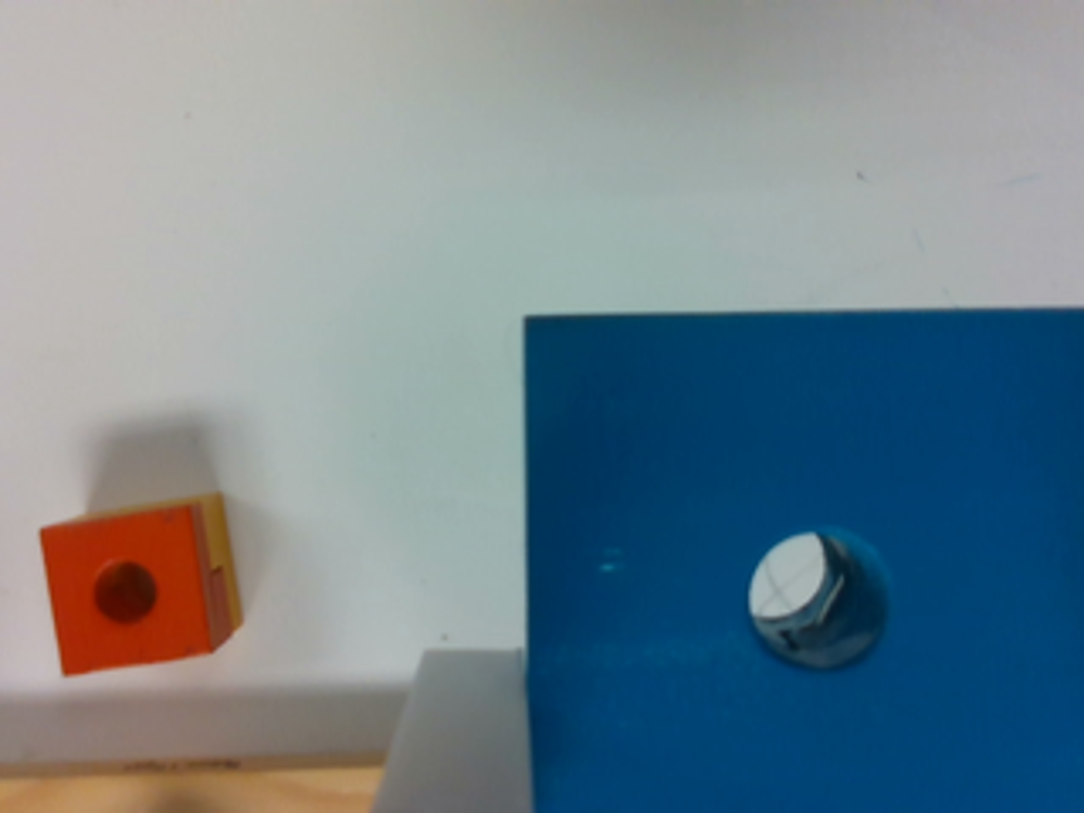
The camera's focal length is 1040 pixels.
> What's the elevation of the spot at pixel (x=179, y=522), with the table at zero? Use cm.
approximately 2.8 cm
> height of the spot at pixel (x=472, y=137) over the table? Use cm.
approximately 0.0 cm
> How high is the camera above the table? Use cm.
approximately 30.6 cm
